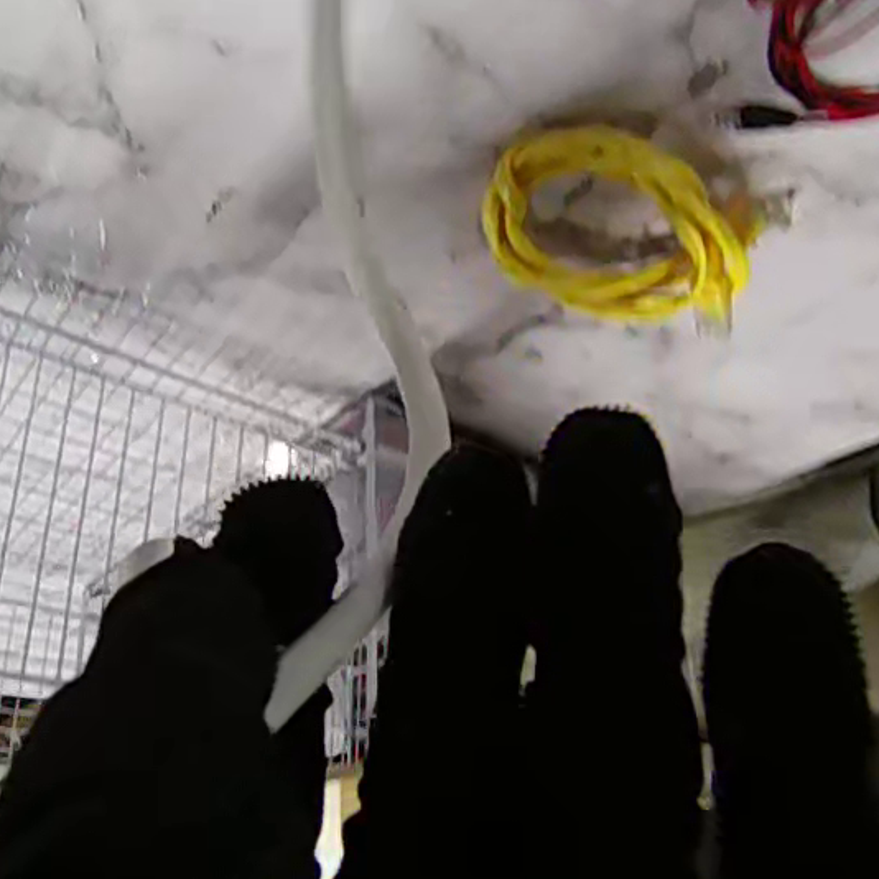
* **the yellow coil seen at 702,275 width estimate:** 0.09 metres.
